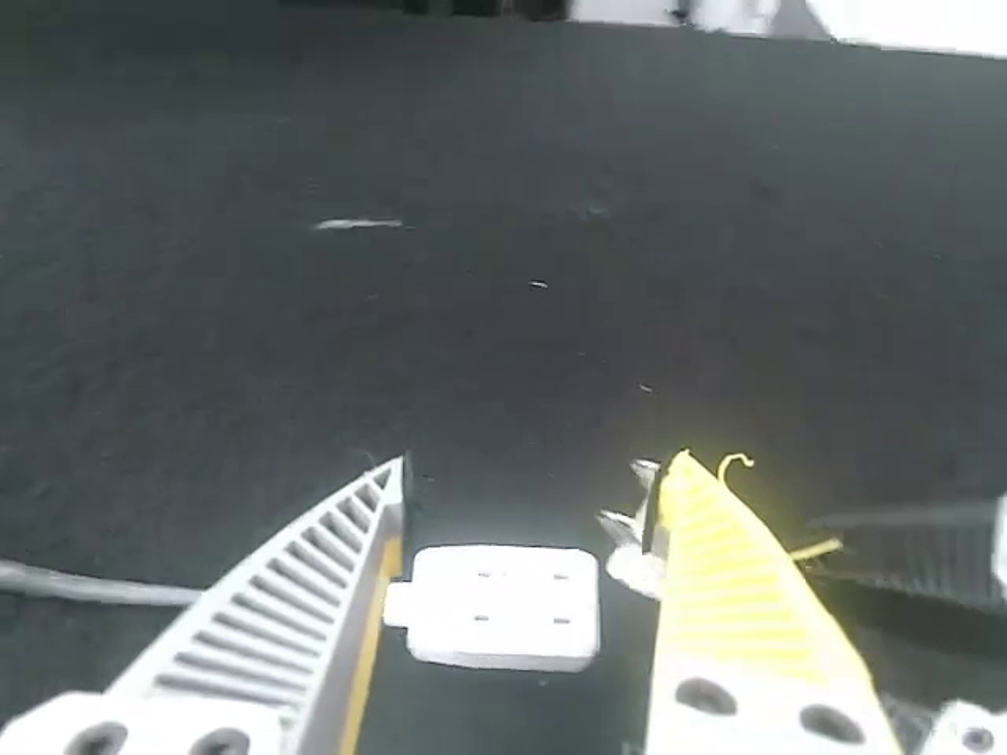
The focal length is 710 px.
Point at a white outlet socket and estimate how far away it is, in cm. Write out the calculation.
Position in the image: (496, 601)
Endpoints: (490, 668), (494, 544)
Apparent size = √((494 - 490)² + (668 - 544)²) = 124 px
Physical size ≈ 3.2 cm
Depth = focal length · physical size / apparent size = 710 · 3.2 / 124 = 18.3 cm
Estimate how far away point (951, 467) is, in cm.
26.8
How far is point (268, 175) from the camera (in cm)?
34.0
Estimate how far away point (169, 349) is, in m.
0.27
